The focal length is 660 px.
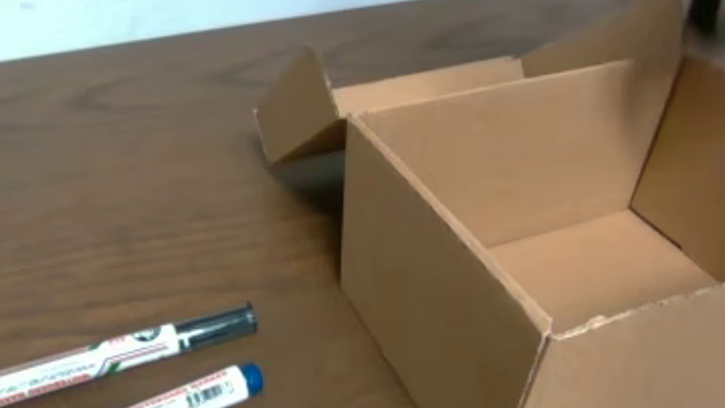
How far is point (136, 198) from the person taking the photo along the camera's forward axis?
392 millimetres

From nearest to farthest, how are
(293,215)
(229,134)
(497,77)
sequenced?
(293,215)
(497,77)
(229,134)

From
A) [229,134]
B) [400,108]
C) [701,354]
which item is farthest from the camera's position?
[229,134]

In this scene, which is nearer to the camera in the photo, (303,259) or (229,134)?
(303,259)

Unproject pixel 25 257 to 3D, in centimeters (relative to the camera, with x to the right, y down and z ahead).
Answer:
(-18.7, 2.9, 34.3)

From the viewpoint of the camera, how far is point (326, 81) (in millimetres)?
305

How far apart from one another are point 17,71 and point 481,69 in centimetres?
37.2

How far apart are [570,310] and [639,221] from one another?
0.312ft

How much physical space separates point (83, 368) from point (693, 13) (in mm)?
301

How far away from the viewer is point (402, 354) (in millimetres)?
286

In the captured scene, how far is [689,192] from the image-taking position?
372mm

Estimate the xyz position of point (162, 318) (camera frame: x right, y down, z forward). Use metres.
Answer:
(-0.100, 0.057, 0.315)

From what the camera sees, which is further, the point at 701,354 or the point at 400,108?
the point at 400,108

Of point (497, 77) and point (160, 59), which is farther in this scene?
point (160, 59)

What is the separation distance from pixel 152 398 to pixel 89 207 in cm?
16.5

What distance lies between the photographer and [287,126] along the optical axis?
13.81 inches

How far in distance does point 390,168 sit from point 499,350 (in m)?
0.08

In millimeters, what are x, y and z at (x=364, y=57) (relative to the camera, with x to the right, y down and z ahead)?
(0, -123, 569)

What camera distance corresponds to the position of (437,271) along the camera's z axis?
0.24 meters

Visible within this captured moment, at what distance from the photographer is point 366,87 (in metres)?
0.39

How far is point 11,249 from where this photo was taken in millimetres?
347

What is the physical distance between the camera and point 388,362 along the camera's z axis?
30.4 cm

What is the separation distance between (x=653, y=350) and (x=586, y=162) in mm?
170
